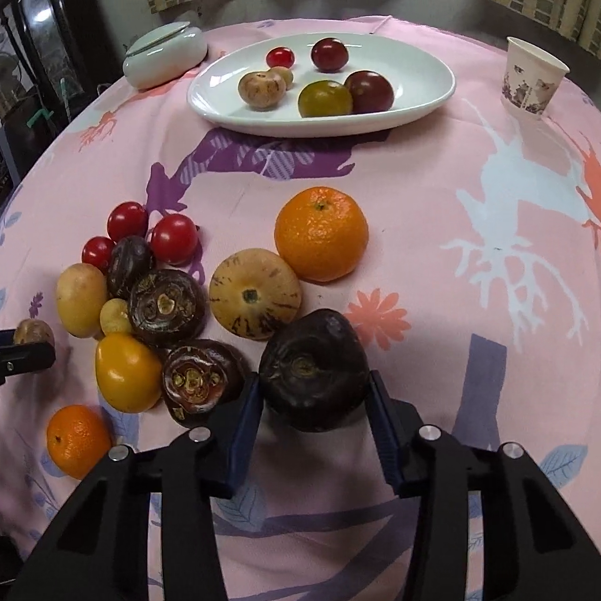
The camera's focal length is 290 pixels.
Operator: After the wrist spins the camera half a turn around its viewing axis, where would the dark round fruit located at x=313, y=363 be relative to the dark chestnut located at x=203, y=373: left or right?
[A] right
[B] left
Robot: [B] left
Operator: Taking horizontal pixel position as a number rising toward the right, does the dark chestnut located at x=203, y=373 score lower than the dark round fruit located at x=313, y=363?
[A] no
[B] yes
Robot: [B] yes
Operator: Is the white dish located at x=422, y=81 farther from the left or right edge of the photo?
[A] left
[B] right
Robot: [A] left
